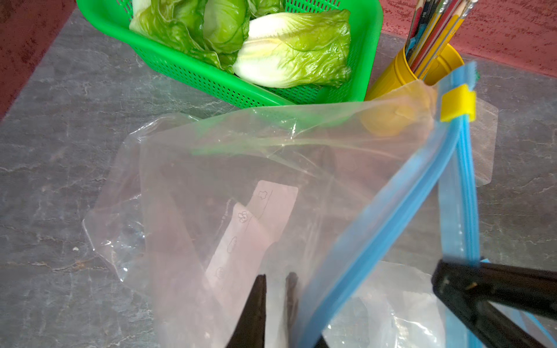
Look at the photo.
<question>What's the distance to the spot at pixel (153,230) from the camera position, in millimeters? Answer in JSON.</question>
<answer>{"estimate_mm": 257}</answer>
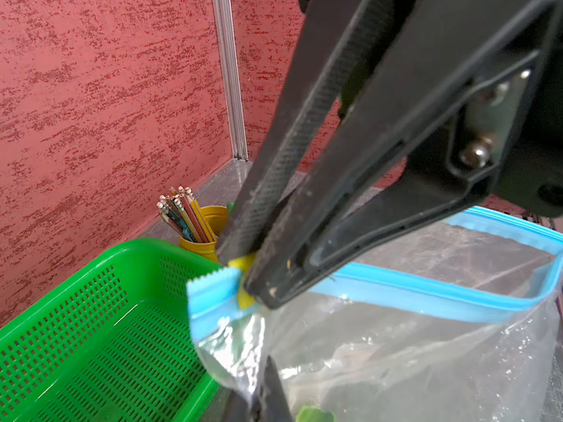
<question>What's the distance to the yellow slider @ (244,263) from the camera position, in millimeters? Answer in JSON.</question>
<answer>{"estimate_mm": 81}</answer>
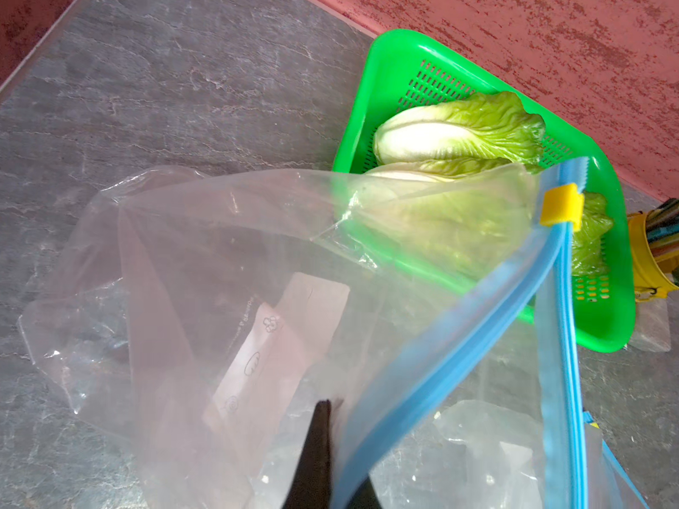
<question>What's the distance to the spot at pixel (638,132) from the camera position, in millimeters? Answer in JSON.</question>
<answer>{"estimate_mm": 520}</answer>
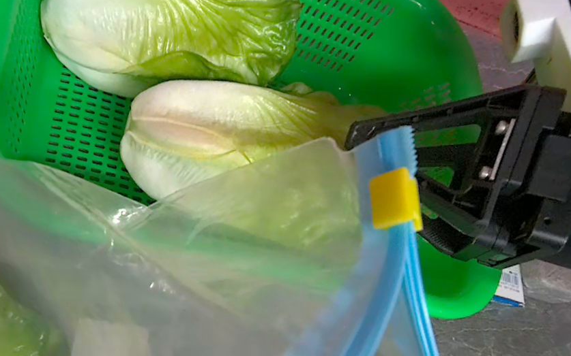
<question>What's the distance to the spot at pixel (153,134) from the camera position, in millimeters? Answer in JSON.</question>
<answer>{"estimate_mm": 303}</answer>
